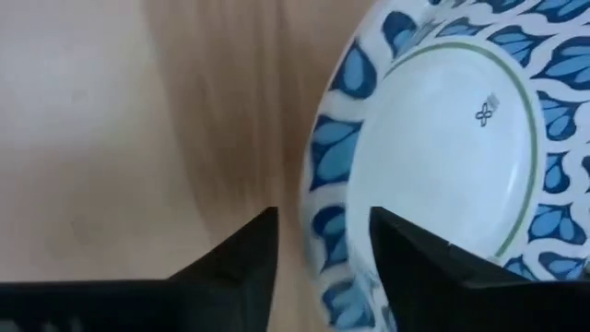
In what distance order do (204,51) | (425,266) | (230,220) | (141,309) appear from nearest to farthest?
(141,309)
(425,266)
(204,51)
(230,220)

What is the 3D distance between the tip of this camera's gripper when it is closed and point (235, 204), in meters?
0.04

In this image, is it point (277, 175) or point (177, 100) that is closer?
point (177, 100)

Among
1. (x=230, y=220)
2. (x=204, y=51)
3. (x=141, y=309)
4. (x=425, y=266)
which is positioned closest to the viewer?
(x=141, y=309)

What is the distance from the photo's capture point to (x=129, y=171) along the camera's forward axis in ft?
0.35

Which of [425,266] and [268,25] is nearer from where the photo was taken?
[425,266]

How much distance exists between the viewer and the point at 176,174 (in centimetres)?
11.5

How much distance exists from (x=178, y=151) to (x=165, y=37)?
4.0 centimetres

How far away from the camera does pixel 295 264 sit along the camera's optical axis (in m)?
0.15

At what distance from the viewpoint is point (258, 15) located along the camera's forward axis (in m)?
0.11

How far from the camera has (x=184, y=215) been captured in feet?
0.40

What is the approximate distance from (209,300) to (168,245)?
0.289 feet

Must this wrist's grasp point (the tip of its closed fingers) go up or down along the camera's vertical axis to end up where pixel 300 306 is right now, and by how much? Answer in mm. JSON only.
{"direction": "down", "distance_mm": 53}

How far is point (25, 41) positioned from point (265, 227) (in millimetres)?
90

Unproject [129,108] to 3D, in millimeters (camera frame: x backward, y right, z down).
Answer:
(-103, -59, -21)

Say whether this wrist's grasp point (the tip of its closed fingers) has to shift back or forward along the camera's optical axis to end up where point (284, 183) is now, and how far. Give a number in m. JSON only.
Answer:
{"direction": "forward", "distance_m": 0.025}

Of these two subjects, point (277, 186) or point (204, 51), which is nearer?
point (204, 51)

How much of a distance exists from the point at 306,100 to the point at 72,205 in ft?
0.32

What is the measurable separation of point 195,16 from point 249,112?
38 millimetres

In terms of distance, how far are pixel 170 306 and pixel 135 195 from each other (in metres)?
0.09

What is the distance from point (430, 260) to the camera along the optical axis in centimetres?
6.7

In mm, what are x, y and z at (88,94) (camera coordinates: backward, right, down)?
(-98, -69, -25)

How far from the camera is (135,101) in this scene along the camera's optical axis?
104 mm

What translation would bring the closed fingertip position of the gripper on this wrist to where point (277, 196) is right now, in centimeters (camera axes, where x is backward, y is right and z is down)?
(-2.6, -1.9, -0.7)

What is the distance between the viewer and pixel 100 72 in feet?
0.32

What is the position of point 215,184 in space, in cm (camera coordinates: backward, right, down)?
(-12.2, -3.4, 0.6)

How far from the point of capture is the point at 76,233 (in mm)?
106
